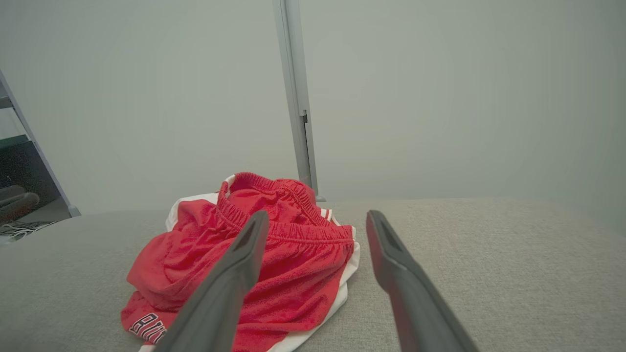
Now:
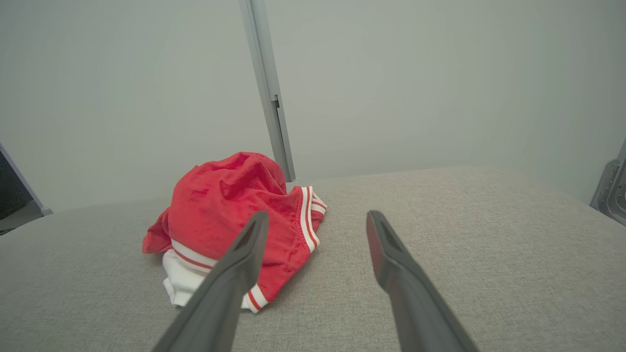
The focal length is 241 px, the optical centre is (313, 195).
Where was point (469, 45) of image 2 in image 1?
[513, 70]
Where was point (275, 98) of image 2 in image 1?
[303, 112]
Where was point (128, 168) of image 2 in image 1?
[154, 175]
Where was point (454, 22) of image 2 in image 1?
[498, 45]
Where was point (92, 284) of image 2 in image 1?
[107, 306]
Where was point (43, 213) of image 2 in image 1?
[70, 212]
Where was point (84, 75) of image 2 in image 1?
[121, 83]
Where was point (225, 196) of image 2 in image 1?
hidden
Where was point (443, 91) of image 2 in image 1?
[482, 116]
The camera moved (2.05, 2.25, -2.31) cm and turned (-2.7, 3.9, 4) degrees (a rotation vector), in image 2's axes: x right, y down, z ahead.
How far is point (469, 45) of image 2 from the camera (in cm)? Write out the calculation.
Same point in image 1: (513, 70)
Lens distortion: too large to triangulate
Depth ≈ 57.5 cm
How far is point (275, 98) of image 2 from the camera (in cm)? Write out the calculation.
Same point in image 1: (303, 112)
Lens distortion: small
With the camera's turn undone = (303, 112) rotated by (2.7, -3.9, -4) degrees = (280, 100)
Shift in x = 280 − 275 = 5 px, too small to triangulate
Depth ≈ 67.9 cm
